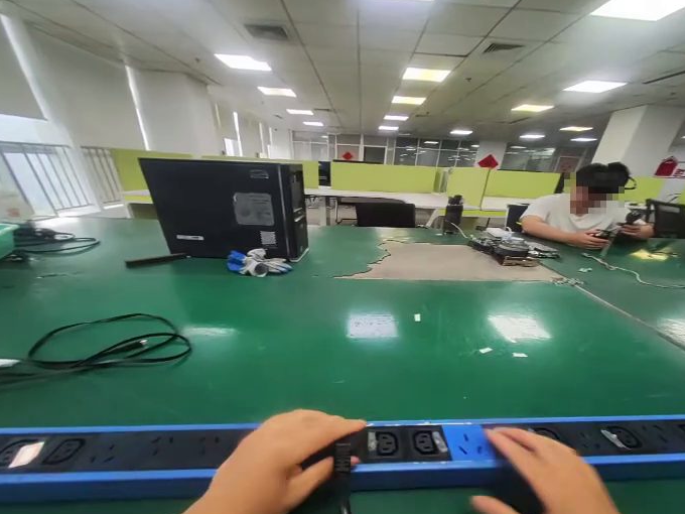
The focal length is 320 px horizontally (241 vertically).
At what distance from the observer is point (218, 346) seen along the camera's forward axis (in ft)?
1.720

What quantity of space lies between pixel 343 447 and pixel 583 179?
1.875 m

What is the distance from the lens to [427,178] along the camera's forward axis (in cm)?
416.0

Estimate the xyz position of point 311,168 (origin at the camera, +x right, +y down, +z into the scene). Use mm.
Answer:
(-338, -1362, 3978)

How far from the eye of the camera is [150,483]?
0.255 m

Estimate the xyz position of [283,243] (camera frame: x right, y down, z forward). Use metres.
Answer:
(-0.177, -0.048, 1.018)

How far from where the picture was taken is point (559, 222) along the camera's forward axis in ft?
5.415

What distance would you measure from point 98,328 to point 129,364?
6.85 inches

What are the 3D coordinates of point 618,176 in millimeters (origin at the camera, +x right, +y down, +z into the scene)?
(1351, -520, 1474)

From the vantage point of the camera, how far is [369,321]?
60.4 centimetres

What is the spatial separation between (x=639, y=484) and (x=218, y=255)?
1111mm

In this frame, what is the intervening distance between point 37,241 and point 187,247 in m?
0.594

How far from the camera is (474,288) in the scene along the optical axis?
2.580 feet

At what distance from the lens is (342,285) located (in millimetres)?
815

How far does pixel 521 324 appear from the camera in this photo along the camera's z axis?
0.598 metres

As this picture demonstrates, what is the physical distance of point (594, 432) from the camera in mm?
284
